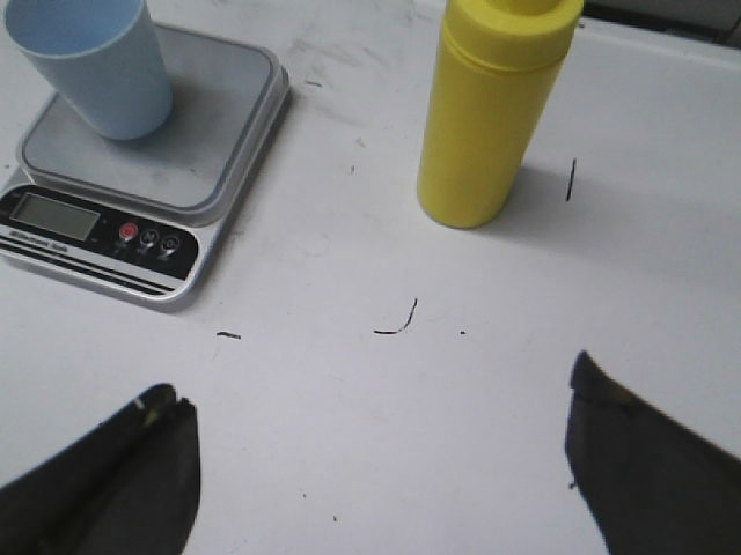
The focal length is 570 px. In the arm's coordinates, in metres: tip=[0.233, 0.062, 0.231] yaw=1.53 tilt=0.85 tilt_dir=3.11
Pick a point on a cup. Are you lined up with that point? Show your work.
Cup: at (122, 52)
Where the gripper would land if lowered vertically: (385, 516)
Offset right in the picture ≈ -0.135 m
Offset up in the picture ≈ 0.223 m
Picture right, in the arm's axes = (cos(yaw), sin(yaw)) = (cos(1.53), sin(1.53)) = (0.041, 0.999)
Picture up, in the arm's axes = (-sin(yaw), cos(yaw)) = (-0.999, 0.041)
Move = offset right × picture right + offset up × picture up = -0.135 × (0.041, 0.999) + 0.223 × (-0.999, 0.041) = (-0.228, -0.126) m
New position = tip + move = (0.233, 0.062) + (-0.228, -0.126) = (0.005, -0.064) m
Distance to move = √((-0.228)² + (-0.126)²) = 0.260 m
Lined up (within 0.02 m)? 0.260 ≥ 0.02, so no
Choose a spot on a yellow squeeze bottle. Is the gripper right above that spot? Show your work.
Yellow squeeze bottle: at (503, 49)
Where the gripper would land if lowered vertically: (385, 516)
Offset right in the picture ≈ 0.058 m
Offset up in the picture ≈ 0.178 m
Picture right, in the arm's axes = (cos(yaw), sin(yaw)) = (cos(1.53), sin(1.53)) = (0.041, 0.999)
Picture up, in the arm's axes = (-sin(yaw), cos(yaw)) = (-0.999, 0.041)
Move = offset right × picture right + offset up × picture up = 0.058 × (0.041, 0.999) + 0.178 × (-0.999, 0.041) = (-0.175, 0.065) m
New position = tip + move = (0.233, 0.062) + (-0.175, 0.065) = (0.058, 0.127) m
Distance to move = √((-0.175)² + 0.065²) = 0.187 m
Lined up (within 0.02 m)? 0.187 ≥ 0.02, so no
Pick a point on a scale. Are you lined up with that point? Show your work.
Scale: at (119, 219)
Where the gripper would land if lowered vertically: (385, 516)
Offset right in the picture ≈ -0.166 m
Offset up in the picture ≈ 0.176 m
Picture right, in the arm's axes = (cos(yaw), sin(yaw)) = (cos(1.53), sin(1.53)) = (0.041, 0.999)
Picture up, in the arm's axes = (-sin(yaw), cos(yaw)) = (-0.999, 0.041)
Move = offset right × picture right + offset up × picture up = -0.166 × (0.041, 0.999) + 0.176 × (-0.999, 0.041) = (-0.183, -0.159) m
New position = tip + move = (0.233, 0.062) + (-0.183, -0.159) = (0.050, -0.097) m
Distance to move = √((-0.183)² + (-0.159)²) = 0.242 m
Lined up (within 0.02 m)? 0.242 ≥ 0.02, so no
